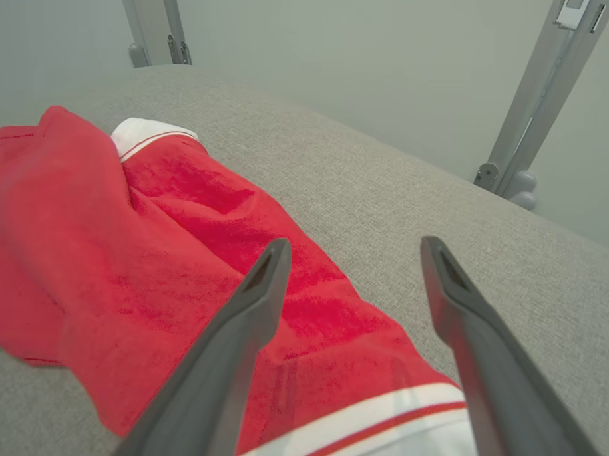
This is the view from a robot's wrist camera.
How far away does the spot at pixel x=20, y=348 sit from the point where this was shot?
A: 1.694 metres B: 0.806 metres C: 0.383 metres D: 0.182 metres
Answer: D
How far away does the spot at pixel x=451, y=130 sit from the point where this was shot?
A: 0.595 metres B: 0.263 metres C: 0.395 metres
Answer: A
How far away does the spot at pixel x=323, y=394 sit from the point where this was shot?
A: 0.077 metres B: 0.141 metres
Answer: B
